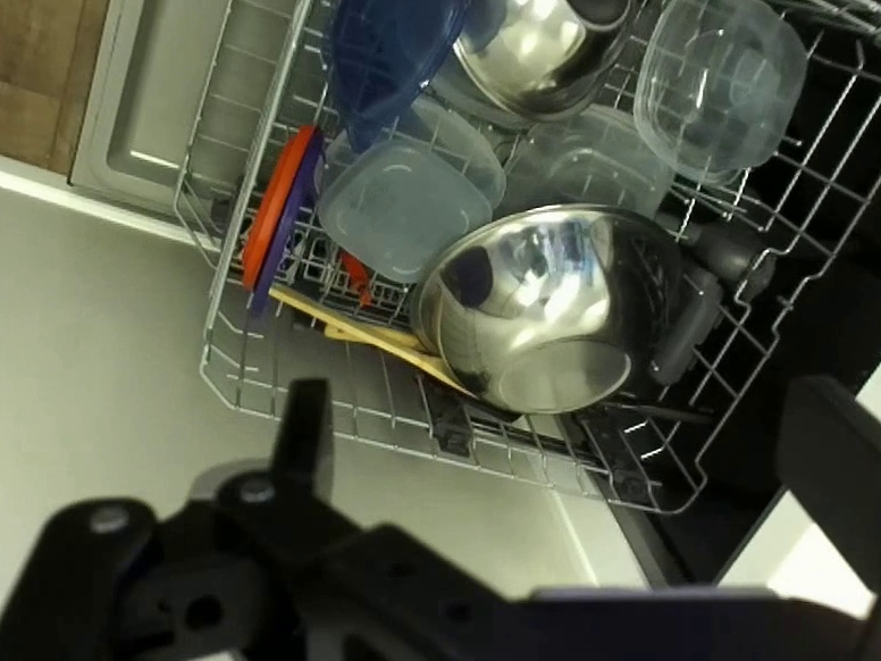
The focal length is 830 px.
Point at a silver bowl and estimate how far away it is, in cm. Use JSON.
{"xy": [545, 301], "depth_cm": 82.4}
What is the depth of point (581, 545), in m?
0.952
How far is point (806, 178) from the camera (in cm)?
84.8
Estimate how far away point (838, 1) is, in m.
0.755
